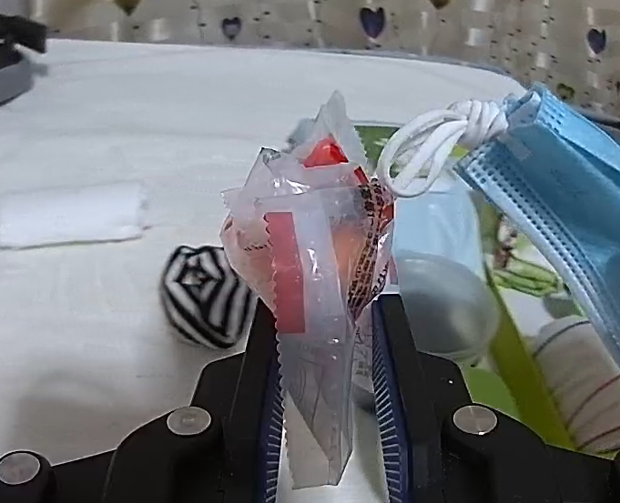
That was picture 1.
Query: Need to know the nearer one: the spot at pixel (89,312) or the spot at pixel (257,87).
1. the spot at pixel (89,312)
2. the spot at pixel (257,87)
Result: 1
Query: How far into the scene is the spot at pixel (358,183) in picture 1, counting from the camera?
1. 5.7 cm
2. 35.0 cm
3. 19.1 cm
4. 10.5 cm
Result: 4
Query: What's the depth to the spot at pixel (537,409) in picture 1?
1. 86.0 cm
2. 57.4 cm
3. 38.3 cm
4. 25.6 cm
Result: 4
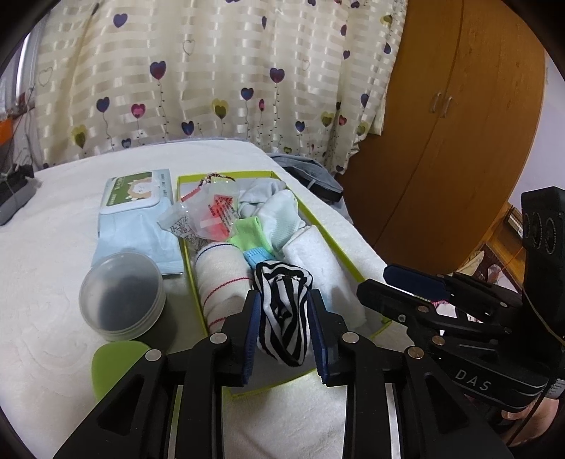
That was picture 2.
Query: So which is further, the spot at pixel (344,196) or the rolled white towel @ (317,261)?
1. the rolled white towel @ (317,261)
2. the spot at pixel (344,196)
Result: 2
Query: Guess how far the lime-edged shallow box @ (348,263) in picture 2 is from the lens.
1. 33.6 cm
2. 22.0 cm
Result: 2
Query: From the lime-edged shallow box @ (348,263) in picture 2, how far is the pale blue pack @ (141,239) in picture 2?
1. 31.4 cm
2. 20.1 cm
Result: 2
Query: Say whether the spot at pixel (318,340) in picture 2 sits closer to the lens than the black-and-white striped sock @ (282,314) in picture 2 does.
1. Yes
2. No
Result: 1
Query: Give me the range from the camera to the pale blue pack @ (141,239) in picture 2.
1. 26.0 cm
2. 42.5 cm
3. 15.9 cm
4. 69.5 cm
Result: 3
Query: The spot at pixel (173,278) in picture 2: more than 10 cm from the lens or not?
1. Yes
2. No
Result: 1
